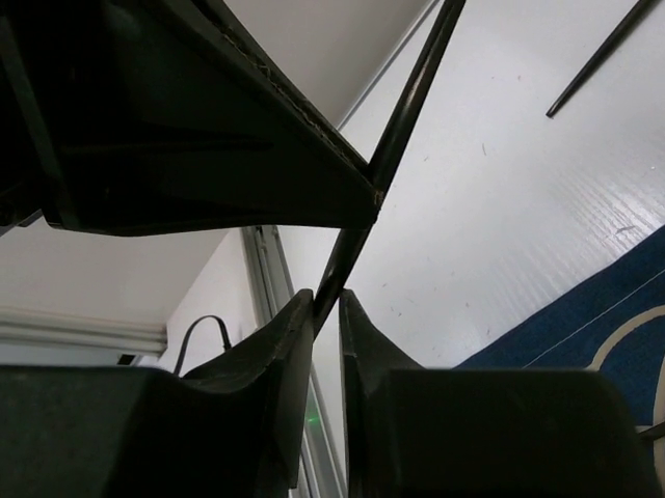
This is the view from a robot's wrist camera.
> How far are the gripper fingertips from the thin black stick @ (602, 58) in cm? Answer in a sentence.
Distance is 24.3 cm.
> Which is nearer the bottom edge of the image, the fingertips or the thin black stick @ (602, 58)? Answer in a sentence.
The fingertips are closer to the bottom edge than the thin black stick @ (602, 58).
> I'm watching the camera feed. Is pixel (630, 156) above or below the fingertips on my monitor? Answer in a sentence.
In the frame, pixel (630, 156) is above the fingertips.
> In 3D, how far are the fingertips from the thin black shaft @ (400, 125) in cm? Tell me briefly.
About 6.9 cm straight-line.
